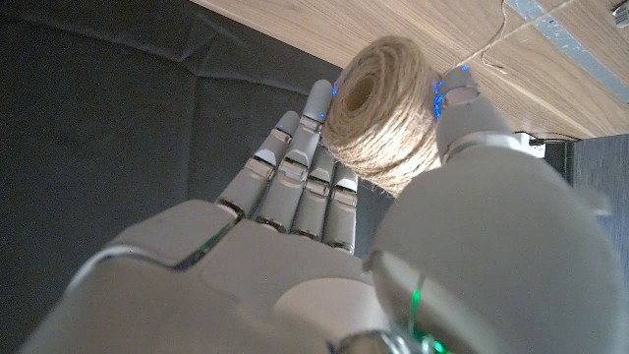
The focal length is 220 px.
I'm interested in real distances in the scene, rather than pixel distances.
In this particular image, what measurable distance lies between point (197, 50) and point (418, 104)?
0.421 m

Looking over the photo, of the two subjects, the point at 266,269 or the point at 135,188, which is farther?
the point at 135,188

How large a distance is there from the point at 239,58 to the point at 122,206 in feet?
0.986

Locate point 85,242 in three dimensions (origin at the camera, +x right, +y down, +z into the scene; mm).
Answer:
(-354, 81, 333)

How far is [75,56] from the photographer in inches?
12.79

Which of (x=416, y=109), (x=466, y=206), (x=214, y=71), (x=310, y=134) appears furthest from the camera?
(x=214, y=71)

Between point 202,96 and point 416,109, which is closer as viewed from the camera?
point 416,109

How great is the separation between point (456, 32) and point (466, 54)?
0.059 meters

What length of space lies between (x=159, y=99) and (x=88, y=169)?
5.59 inches

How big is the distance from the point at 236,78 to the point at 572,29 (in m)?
0.514

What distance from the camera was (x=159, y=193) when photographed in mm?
362

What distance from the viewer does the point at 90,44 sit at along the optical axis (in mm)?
331

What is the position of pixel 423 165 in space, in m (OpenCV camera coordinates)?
(0.051, -0.009, 0.106)

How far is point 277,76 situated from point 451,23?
0.969 feet

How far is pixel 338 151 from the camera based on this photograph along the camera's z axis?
4.53 inches

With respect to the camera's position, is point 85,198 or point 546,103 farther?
point 546,103

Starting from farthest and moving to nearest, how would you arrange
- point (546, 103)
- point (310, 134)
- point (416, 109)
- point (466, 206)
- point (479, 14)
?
1. point (546, 103)
2. point (479, 14)
3. point (310, 134)
4. point (416, 109)
5. point (466, 206)

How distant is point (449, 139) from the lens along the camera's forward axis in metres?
0.076

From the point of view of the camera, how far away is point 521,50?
0.355 m

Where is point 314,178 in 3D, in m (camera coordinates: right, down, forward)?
(-0.002, -0.003, 0.122)

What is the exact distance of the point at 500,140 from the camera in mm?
68

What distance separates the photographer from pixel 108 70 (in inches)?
13.31

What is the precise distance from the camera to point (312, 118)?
128mm
